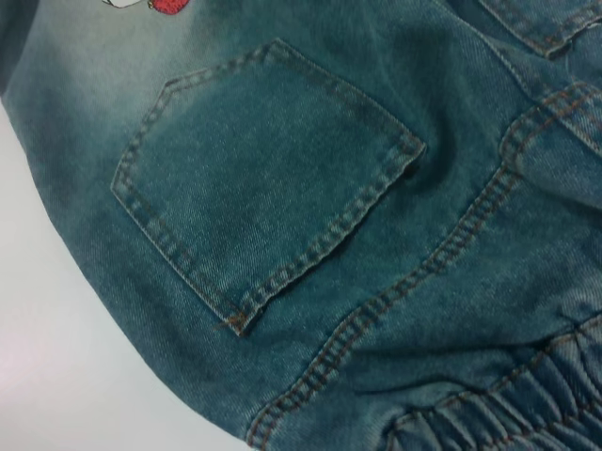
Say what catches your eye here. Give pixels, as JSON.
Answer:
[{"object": "waistband", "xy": [508, 413]}, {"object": "pocket", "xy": [263, 178]}]

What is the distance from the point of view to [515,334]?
214mm

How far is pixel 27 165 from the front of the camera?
32.2cm

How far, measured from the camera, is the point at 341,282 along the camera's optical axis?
0.241 meters

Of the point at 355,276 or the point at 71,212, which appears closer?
the point at 355,276

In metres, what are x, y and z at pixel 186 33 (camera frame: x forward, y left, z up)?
(0.314, 0.066, 0.106)

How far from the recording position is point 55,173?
31.3 cm

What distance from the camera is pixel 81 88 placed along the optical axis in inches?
12.78

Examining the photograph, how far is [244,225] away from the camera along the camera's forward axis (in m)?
0.262

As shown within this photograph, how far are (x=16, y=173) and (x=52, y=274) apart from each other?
0.235 feet

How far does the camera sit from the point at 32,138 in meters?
0.326

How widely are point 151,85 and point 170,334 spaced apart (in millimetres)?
138

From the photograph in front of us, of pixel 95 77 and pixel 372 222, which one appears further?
pixel 95 77

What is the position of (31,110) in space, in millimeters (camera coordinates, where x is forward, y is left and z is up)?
(334, 160, 68)

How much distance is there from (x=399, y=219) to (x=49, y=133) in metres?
0.207

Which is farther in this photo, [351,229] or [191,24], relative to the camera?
[191,24]

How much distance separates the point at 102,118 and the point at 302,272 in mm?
151

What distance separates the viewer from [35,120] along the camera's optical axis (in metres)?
0.330
